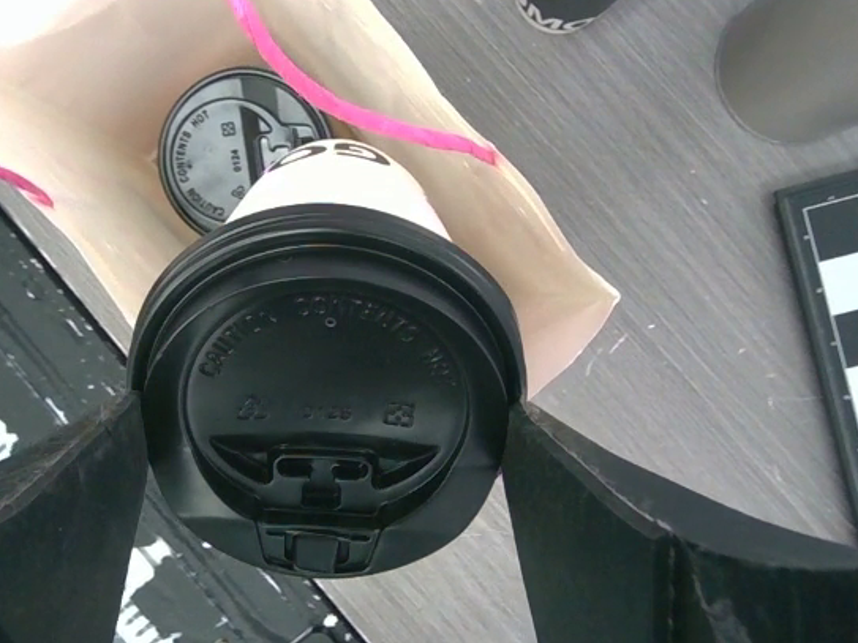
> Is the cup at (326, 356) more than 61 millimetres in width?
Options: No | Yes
Yes
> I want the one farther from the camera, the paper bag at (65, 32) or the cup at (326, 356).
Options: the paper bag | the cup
the paper bag
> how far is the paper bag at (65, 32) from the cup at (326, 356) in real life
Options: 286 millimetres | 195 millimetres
195 millimetres
